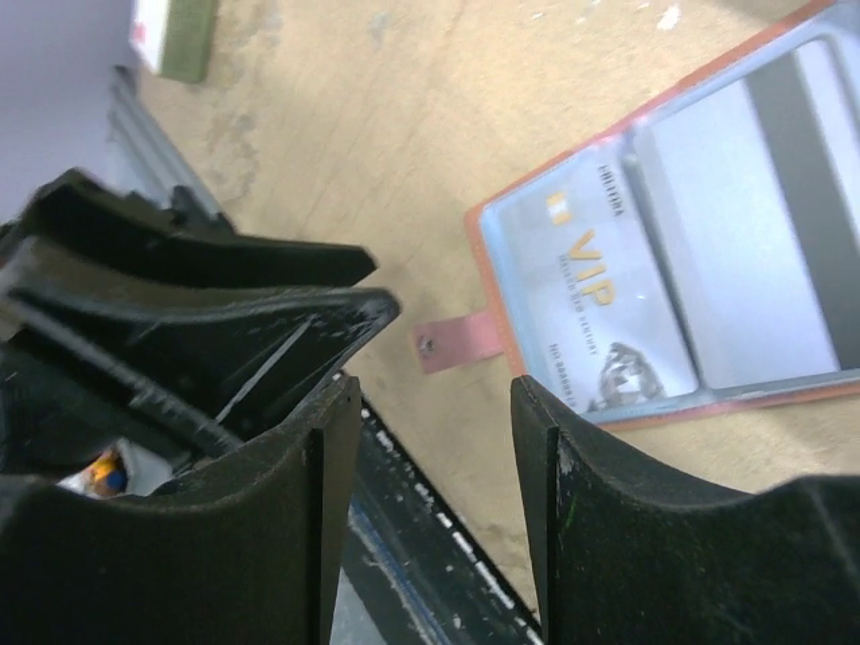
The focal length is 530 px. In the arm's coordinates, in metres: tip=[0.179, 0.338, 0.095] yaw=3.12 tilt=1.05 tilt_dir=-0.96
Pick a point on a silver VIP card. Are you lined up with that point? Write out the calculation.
Silver VIP card: pixel (590, 296)
Going straight down, the gripper lands at: (577, 353)
Offset right in the image ≈ 0.006 m
Offset up in the image ≈ 0.022 m
Image right, in the arm's axes = (cos(yaw), sin(yaw)) = (cos(3.12), sin(3.12)) = (-1.000, 0.022)
Image up, in the arm's axes = (-sin(yaw), cos(yaw)) = (-0.022, -1.000)
Move = offset right * image right + offset up * image up = 0.006 * (-1.000, 0.022) + 0.022 * (-0.022, -1.000) = (-0.006, -0.022) m
Target = tip + move = (0.179, 0.338) + (-0.006, -0.022) = (0.173, 0.316) m
Distance to move = sqrt((-0.006)^2 + (-0.022)^2) = 0.023 m
Lined up (within 0.02 m)? 0.023 >= 0.02, so no
